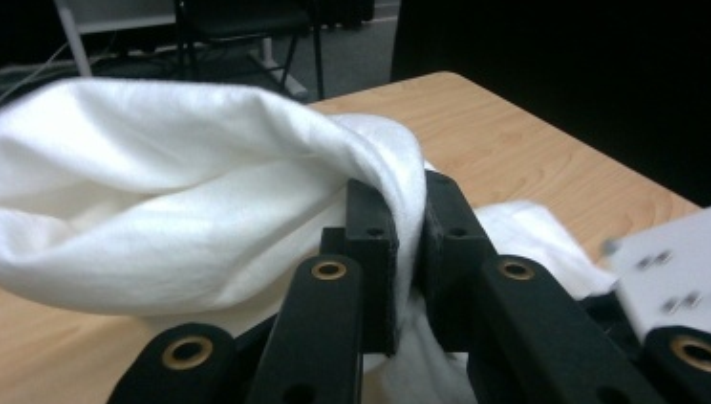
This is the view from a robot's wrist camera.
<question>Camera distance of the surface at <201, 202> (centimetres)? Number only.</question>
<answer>11.6</answer>
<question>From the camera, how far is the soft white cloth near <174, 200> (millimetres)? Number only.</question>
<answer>117</answer>
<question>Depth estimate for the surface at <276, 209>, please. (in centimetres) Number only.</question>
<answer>11.1</answer>
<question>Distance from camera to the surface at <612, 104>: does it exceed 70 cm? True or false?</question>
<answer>True</answer>
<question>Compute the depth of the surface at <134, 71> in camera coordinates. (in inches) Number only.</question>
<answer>73.8</answer>
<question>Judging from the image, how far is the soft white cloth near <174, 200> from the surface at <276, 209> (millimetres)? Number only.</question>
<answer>30</answer>
